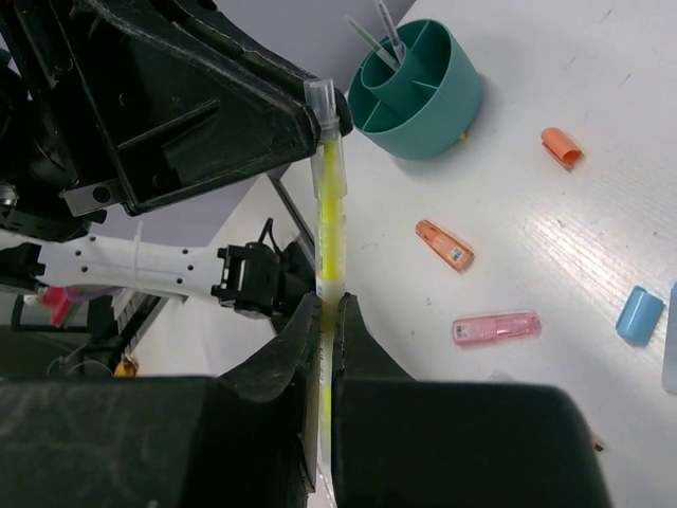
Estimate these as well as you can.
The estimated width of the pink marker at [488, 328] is 0.025 meters.
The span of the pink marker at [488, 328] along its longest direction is 0.086 meters.
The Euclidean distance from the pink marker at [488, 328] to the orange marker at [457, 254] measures 0.088 meters.
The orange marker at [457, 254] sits 0.455 meters from the camera.
